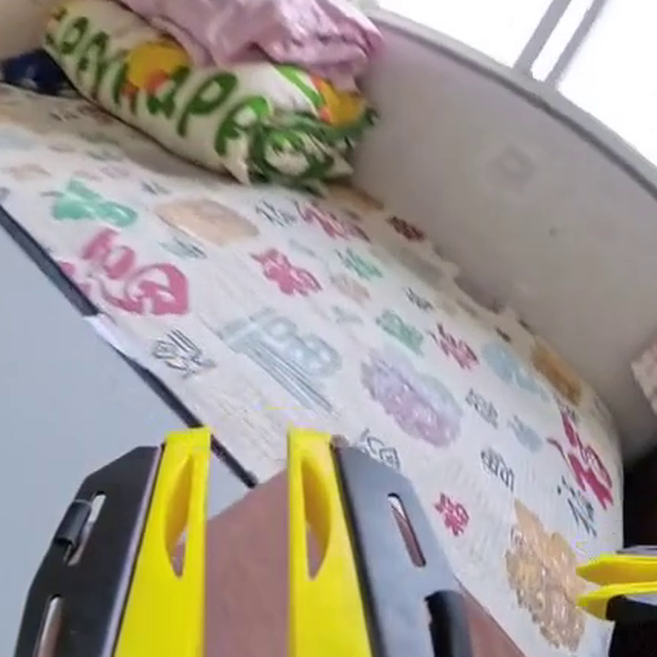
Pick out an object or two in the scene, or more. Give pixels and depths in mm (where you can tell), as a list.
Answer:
- folded patterned blanket [206, 103]: 1092 mm
- window [628, 26]

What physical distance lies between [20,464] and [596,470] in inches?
47.13

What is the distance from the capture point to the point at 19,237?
0.57 m

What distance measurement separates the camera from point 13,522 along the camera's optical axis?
0.27 m

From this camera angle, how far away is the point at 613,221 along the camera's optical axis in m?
1.30

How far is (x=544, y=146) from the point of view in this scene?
1.36 m

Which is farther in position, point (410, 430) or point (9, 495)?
point (410, 430)

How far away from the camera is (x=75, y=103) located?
51.21 inches

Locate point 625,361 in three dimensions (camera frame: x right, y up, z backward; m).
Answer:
(1.071, -0.063, -1.369)

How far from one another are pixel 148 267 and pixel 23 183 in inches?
14.78

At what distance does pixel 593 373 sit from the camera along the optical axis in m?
1.44

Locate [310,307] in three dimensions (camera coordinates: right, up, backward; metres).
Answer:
(-0.032, 0.039, -0.810)

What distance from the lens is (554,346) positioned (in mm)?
1495

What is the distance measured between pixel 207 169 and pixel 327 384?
853 mm

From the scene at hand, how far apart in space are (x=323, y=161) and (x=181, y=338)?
109.8 cm

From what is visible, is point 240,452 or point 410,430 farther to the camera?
point 410,430

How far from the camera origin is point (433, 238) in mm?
1636

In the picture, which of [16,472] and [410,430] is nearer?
[16,472]
